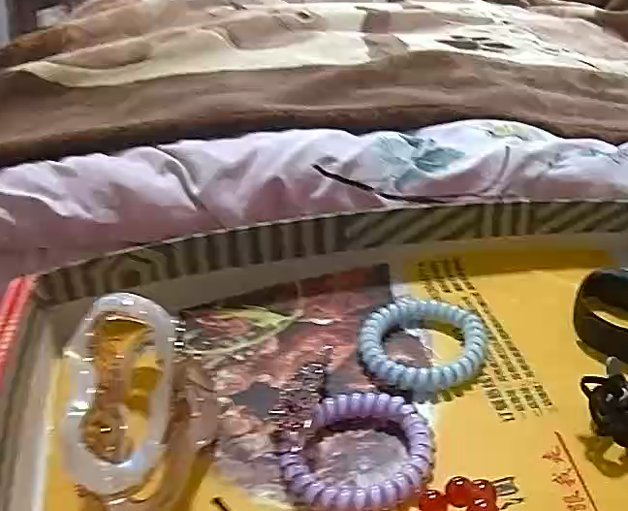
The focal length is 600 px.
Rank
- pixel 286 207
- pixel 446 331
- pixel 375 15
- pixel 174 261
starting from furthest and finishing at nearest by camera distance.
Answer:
1. pixel 375 15
2. pixel 286 207
3. pixel 174 261
4. pixel 446 331

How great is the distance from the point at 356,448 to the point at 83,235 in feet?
1.49

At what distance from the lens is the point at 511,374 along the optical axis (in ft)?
0.76

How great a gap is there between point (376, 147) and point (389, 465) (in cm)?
42.9

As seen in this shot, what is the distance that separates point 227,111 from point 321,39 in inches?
15.70

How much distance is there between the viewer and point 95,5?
58.47 inches

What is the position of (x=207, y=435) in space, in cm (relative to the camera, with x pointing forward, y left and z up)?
(20.6, 3.9, -6.2)

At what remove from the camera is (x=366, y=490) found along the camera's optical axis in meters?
0.18

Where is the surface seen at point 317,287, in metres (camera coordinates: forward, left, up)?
(0.288, -0.002, -0.015)

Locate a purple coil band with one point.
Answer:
(359, 454)

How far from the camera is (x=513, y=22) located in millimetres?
1321

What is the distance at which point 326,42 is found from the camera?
96.2cm

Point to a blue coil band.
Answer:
(422, 342)

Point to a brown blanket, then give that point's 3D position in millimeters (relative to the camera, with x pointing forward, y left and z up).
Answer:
(354, 61), at (860, -46, 292)

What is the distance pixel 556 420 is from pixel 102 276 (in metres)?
0.21

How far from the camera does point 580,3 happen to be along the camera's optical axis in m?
1.62

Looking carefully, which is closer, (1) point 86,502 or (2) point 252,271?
(1) point 86,502

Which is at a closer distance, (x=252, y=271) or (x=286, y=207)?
(x=252, y=271)

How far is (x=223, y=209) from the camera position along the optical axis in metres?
0.56

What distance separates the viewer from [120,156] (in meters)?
0.60
